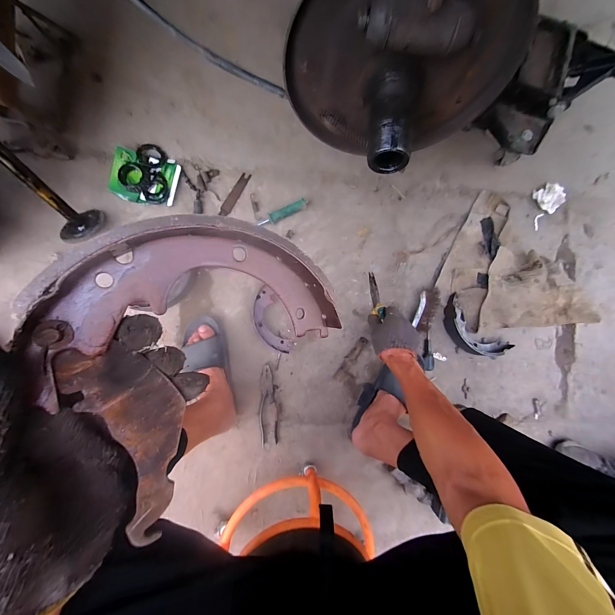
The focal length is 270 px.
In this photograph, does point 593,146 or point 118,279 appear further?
point 593,146

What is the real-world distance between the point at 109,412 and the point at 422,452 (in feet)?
1.335

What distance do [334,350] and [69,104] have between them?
86.6 cm

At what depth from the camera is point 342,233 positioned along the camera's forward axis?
0.703m

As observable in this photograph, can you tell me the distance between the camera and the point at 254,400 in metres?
0.684

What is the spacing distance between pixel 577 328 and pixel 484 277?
1.066 feet

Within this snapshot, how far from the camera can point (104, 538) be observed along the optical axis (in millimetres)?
163

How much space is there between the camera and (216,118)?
0.669 m

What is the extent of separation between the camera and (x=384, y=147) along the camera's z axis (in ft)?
0.873

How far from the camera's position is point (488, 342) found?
2.352 ft

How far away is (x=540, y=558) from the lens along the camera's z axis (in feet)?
0.740

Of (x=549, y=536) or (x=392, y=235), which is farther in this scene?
(x=392, y=235)

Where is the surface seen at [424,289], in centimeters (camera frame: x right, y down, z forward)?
(30.7, -4.7, 70.2)

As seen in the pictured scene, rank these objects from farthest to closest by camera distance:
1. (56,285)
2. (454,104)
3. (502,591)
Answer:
(454,104)
(502,591)
(56,285)

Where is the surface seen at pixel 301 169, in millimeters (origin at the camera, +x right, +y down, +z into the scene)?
(-14, -358, 695)

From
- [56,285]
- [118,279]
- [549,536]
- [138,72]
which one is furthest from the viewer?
[138,72]

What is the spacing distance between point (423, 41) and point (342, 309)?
52.7cm

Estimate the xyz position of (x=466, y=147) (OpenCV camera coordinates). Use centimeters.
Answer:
(42.3, -42.6, 71.4)

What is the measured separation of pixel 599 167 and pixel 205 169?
1.086 metres

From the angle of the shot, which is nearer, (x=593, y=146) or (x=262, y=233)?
(x=262, y=233)

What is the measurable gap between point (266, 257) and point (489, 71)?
31.1 centimetres

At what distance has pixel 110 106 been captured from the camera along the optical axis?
2.091 ft

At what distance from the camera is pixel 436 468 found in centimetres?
36.8
